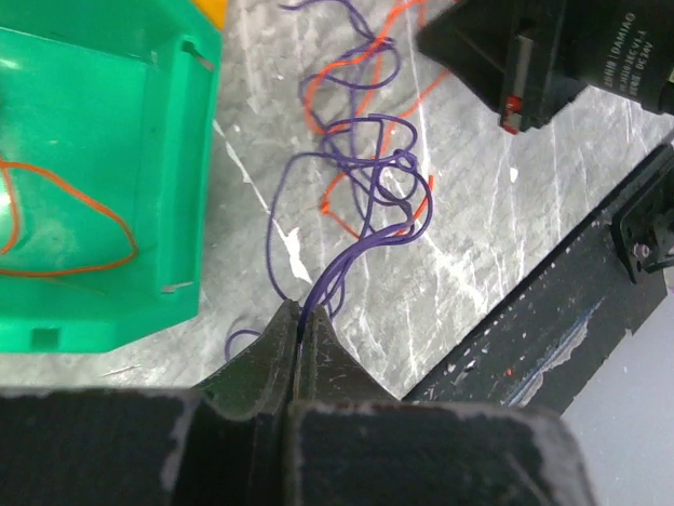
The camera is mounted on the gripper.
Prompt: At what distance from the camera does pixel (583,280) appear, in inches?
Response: 15.2

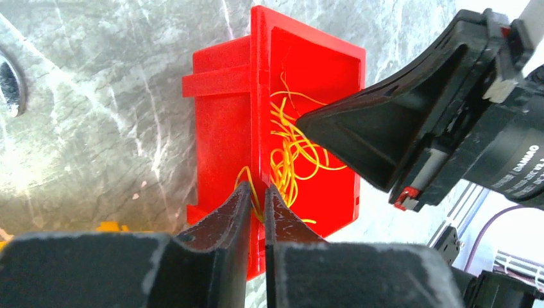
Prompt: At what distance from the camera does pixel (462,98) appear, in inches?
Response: 4.9

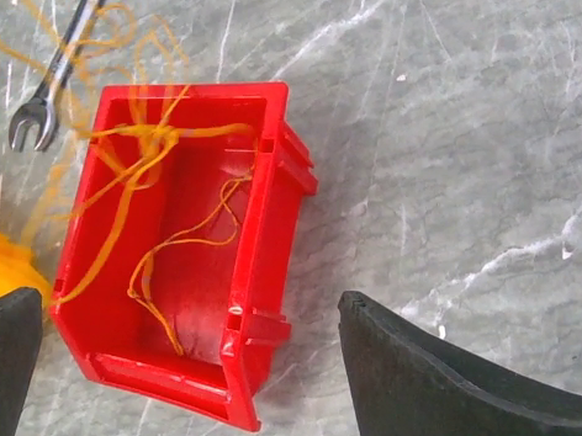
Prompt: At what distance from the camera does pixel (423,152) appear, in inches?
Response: 12.9

